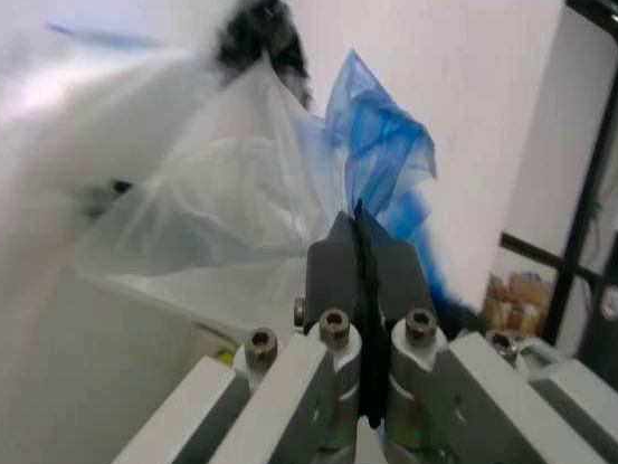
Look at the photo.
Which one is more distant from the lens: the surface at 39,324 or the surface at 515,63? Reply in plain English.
It would be the surface at 515,63.
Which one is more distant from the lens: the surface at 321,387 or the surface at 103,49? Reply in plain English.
It would be the surface at 103,49.
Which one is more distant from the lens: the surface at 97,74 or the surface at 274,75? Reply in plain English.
It would be the surface at 274,75.
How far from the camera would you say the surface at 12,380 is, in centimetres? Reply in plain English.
It's 25 centimetres away.
